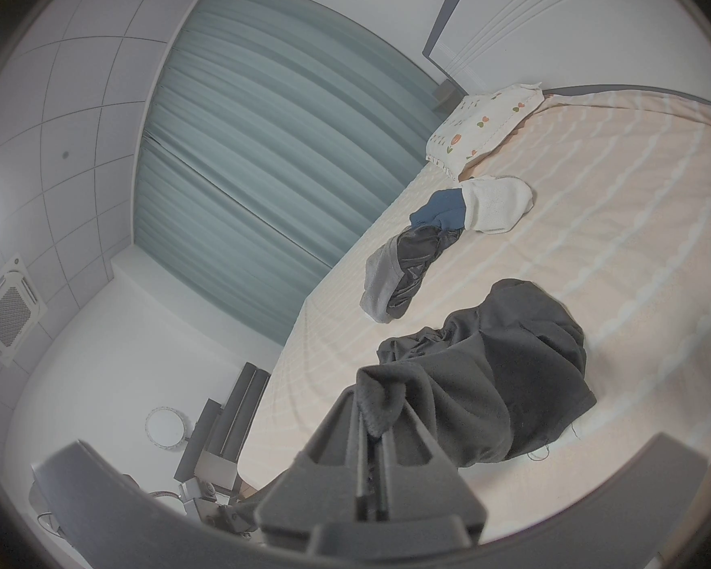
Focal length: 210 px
Q1. If you measured from the camera, how much farther would pixel (x=185, y=268) be than pixel (x=448, y=269)?
A1. about 1.81 m

Q2. distance from pixel (x=250, y=304) to pixel (x=336, y=115)?
A2. about 2.24 m

Q3. Tell me the distance between the camera and pixel (x=250, y=304).
A3. about 2.46 m

Q4. Need depth of pixel (x=374, y=149) from the camera.
A4. about 1.34 m

